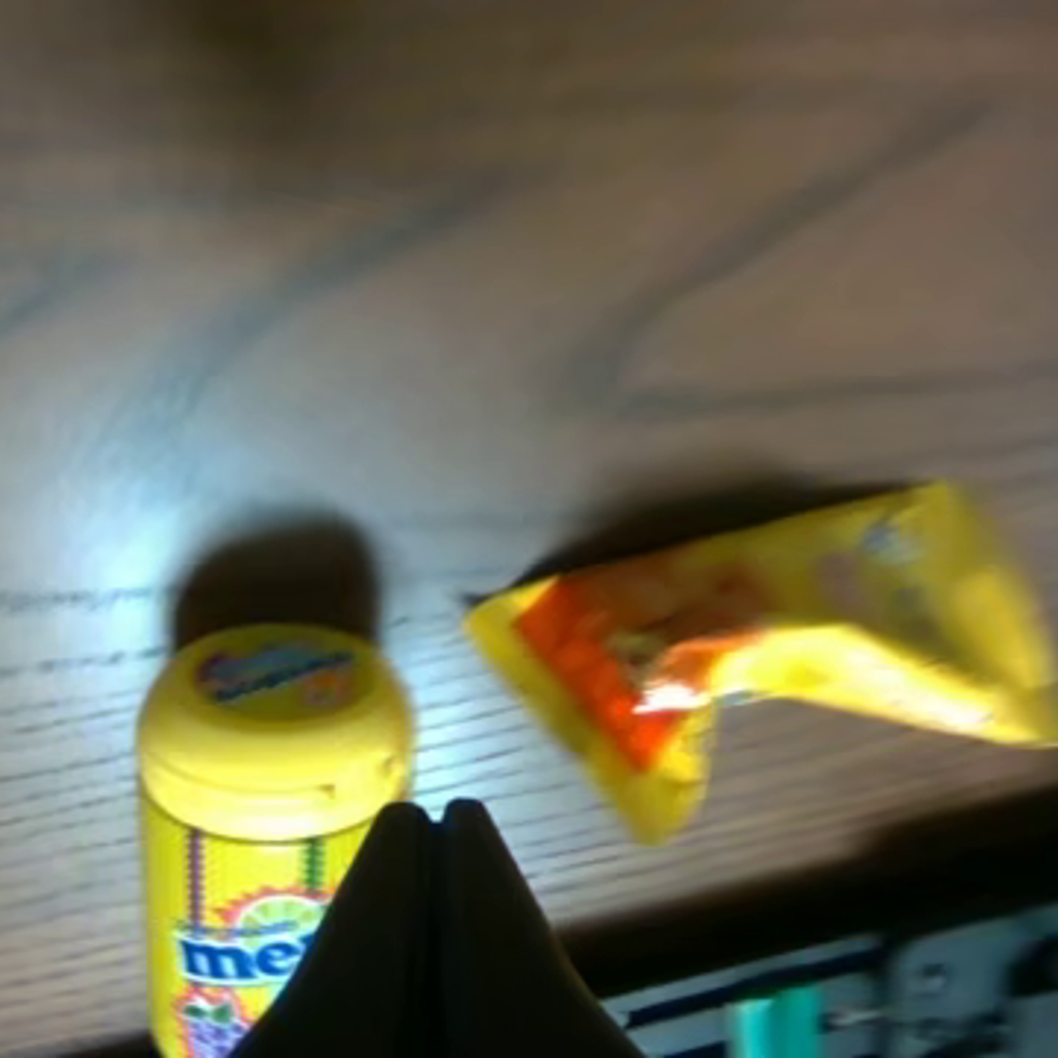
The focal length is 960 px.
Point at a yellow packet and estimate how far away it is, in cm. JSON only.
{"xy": [850, 606], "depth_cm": 20.5}
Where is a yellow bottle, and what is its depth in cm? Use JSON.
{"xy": [274, 739], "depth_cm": 17.8}
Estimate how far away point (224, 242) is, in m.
0.194
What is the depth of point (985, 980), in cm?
25.2
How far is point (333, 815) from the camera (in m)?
0.178
